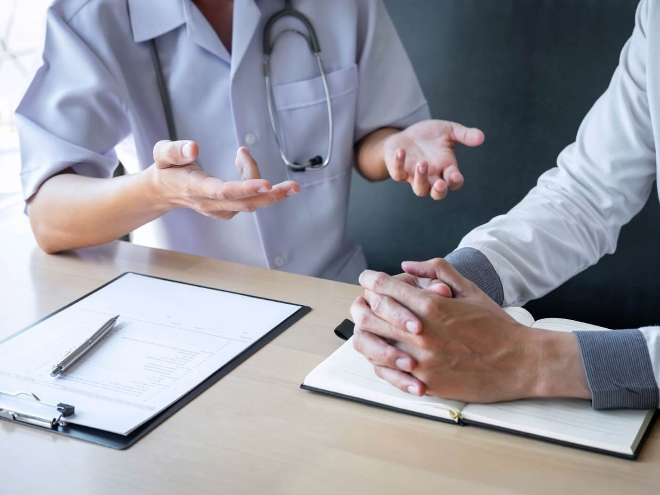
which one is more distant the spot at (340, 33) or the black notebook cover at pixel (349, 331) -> spot at (340, 33)
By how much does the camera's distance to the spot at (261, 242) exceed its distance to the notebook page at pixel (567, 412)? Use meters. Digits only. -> 0.481
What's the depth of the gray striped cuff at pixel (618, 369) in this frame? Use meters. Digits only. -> 0.885
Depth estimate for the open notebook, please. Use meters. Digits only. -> 0.878
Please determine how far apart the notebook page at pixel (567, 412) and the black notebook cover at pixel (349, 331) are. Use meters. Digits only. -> 0.225
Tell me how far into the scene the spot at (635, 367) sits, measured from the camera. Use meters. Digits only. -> 0.888
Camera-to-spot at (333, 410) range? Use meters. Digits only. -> 0.901
